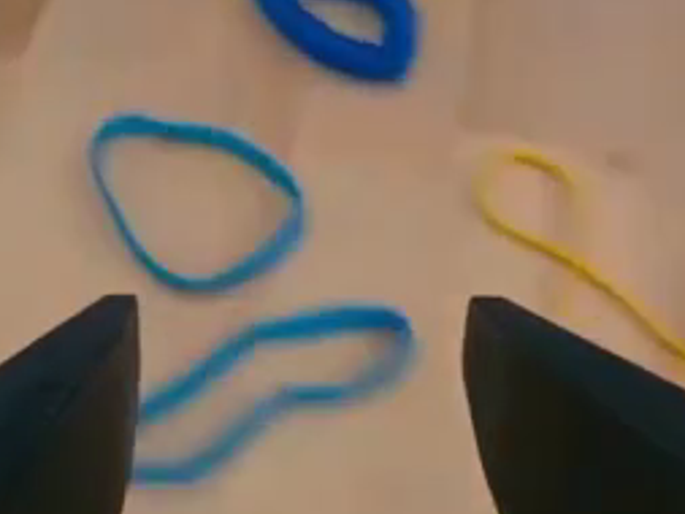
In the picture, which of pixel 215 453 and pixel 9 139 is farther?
pixel 9 139

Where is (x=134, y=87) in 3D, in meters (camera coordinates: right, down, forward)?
(-0.065, -0.053, 0.265)

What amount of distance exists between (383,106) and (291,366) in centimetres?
8.6

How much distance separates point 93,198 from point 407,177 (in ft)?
0.295

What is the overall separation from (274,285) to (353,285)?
21 mm

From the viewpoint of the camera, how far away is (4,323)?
225 millimetres

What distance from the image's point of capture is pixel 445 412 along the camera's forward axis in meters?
0.219

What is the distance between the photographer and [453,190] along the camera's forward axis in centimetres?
25.0

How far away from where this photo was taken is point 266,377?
0.221m

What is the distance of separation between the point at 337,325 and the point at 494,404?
0.129 meters

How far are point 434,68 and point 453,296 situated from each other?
0.077 metres

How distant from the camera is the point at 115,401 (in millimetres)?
89

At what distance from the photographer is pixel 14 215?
0.242m

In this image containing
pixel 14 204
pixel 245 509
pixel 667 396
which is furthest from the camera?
pixel 14 204

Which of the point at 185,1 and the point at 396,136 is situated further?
the point at 185,1

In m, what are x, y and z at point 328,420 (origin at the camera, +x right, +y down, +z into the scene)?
(-0.004, 0.039, 0.217)

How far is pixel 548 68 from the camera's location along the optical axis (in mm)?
272

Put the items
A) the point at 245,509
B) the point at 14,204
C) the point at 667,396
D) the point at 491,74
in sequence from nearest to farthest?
the point at 667,396
the point at 245,509
the point at 14,204
the point at 491,74

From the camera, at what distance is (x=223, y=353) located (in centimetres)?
22.4

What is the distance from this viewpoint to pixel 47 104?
0.858 ft

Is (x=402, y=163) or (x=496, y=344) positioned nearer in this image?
(x=496, y=344)

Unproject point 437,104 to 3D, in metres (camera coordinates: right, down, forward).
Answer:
(0.027, -0.046, 0.265)
